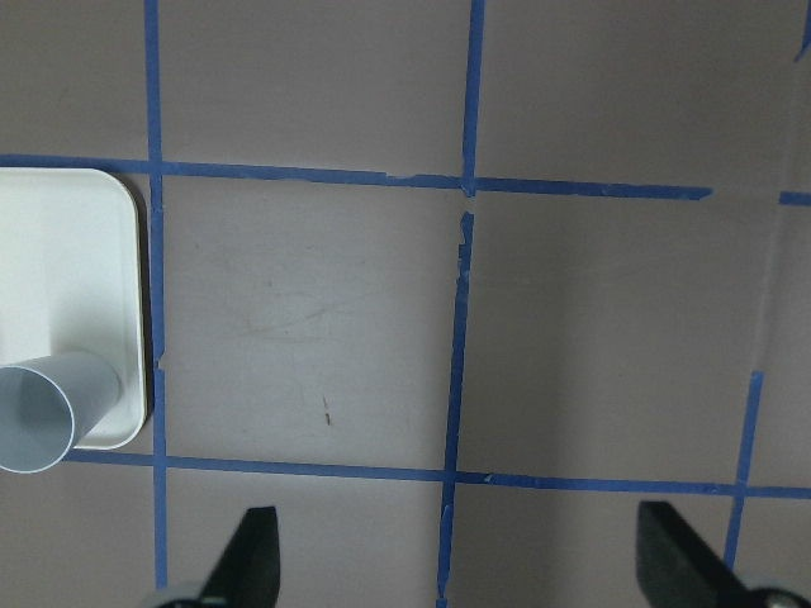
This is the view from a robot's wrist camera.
Prompt: What left-right shift would put the TCP in line with the cup @ column 48, row 424? A rough figure will do. Say it as you would aloud.
Response: left twenty-nine centimetres

Prompt: How far should I advance the hand so its fingertips are level with the cup @ column 48, row 424? A rough figure will do. Say it as you would aloud.
Response: twenty-eight centimetres

